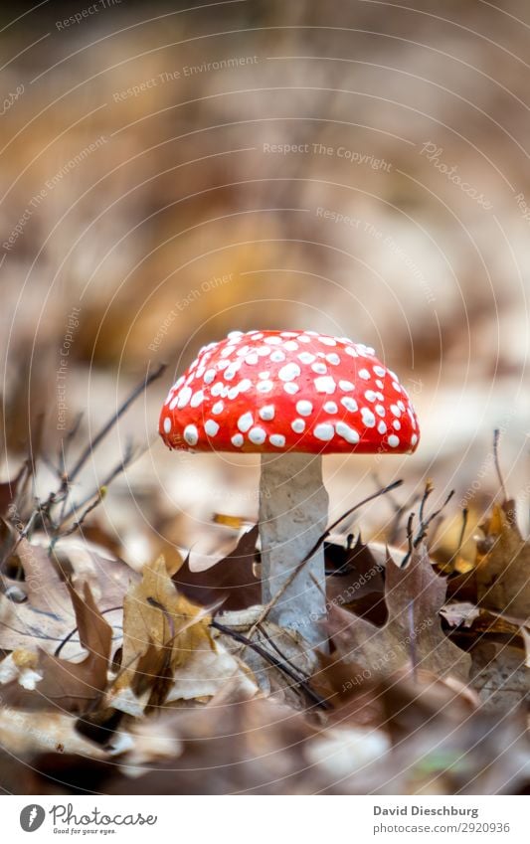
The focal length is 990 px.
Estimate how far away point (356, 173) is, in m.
0.430
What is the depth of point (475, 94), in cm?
41.5
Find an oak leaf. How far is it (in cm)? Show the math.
Position in the image: (403, 625)
Opposite edges: (341, 651), (443, 602)
Size in pixels = √((443 - 341)² + (651 - 602)²) = 113 px
True size ≈ 4.1 cm
Distance from the camera = focal length × true size / size in pixels = 990 × 4.1 / 113 = 35.9 cm
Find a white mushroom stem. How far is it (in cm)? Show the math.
Position in the image: (293, 540)
Opposite edges: (289, 452), (303, 637)
Size in pixels = √((303 - 289)² + (637 - 452)²) = 186 px
True size ≈ 7.5 cm
Distance from the camera = focal length × true size / size in pixels = 990 × 7.5 / 186 = 39.9 cm
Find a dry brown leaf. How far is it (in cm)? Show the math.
Position in the image: (158, 634)
Opposite edges: (148, 704), (162, 557)
Size in pixels = √((162 - 148)² + (704 - 557)²) = 148 px
True size ≈ 5.1 cm
Distance from the camera = focal length × true size / size in pixels = 990 × 5.1 / 148 = 34.1 cm
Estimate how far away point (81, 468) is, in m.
0.443
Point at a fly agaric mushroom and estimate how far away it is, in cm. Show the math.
Position in the image: (290, 438)
Opposite edges: (278, 331), (314, 644)
Size in pixels = √((314 - 278)² + (644 - 331)²) = 315 px
True size ≈ 11.9 cm
Distance from the camera = focal length × true size / size in pixels = 990 × 11.9 / 315 = 37.4 cm
